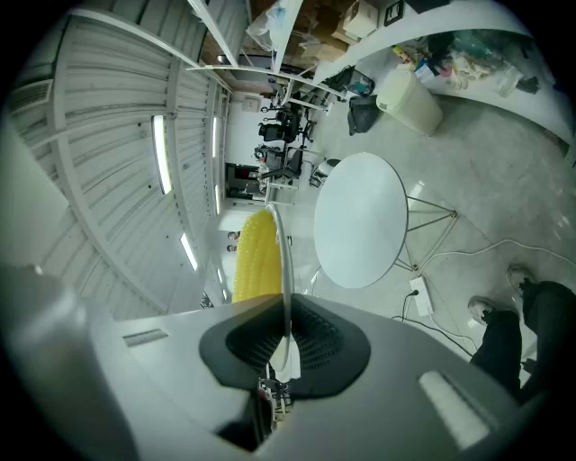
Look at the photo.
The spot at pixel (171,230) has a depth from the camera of 2.39 m.
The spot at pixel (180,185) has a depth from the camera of 2.26 m.
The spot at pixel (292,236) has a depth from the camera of 3.35 m.
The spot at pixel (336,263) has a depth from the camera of 0.51 m.
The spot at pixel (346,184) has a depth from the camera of 0.47 m.
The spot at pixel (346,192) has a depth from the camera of 0.47 m.
